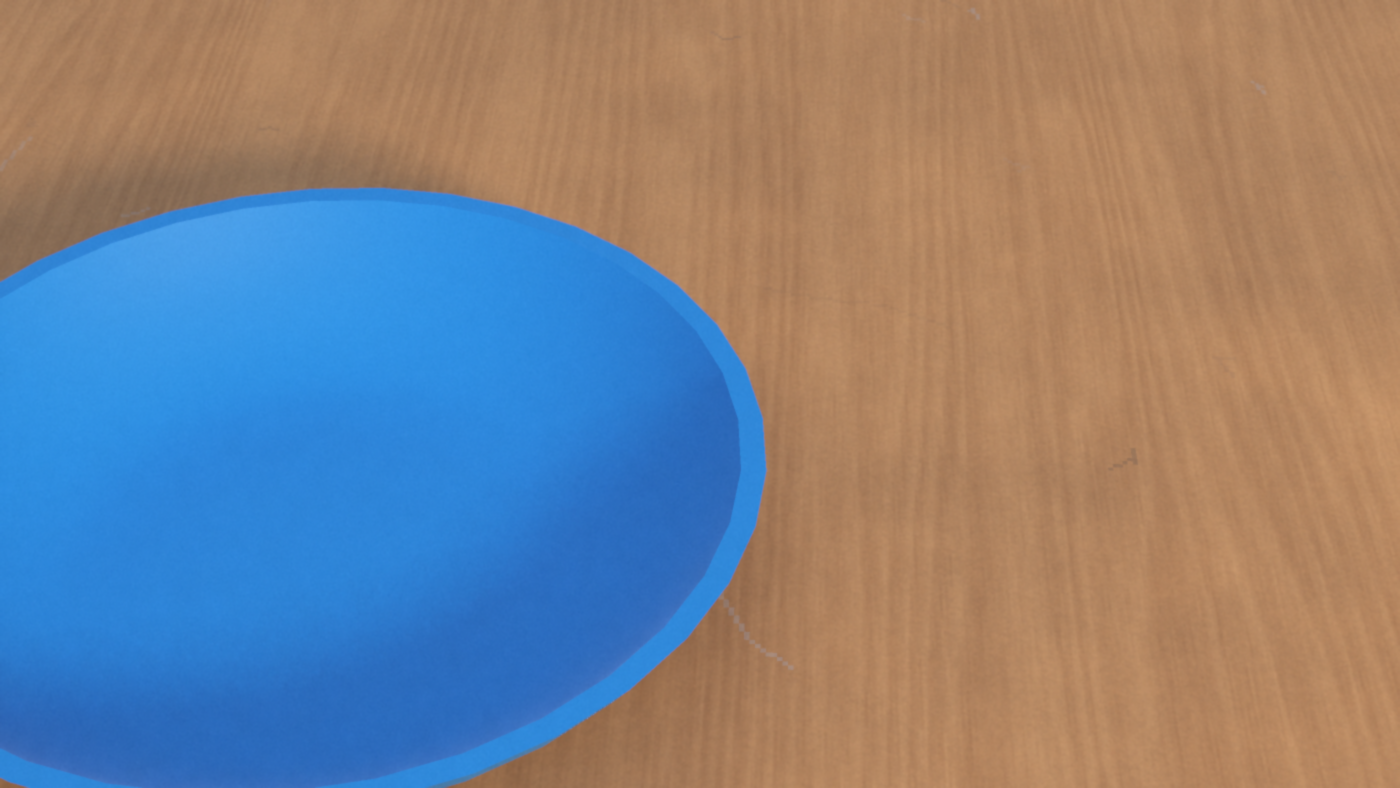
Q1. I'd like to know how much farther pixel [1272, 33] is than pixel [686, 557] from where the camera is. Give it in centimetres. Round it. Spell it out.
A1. twelve centimetres

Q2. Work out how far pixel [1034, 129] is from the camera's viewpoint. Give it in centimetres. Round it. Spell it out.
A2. thirty-six centimetres

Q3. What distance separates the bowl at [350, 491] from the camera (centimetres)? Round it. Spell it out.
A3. twenty-eight centimetres

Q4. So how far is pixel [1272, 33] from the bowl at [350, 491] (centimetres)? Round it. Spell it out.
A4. nineteen centimetres

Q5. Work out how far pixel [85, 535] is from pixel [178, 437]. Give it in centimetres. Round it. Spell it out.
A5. two centimetres

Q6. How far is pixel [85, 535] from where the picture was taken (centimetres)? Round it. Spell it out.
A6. twenty-eight centimetres

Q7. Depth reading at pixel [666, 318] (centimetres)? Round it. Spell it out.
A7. twenty-eight centimetres

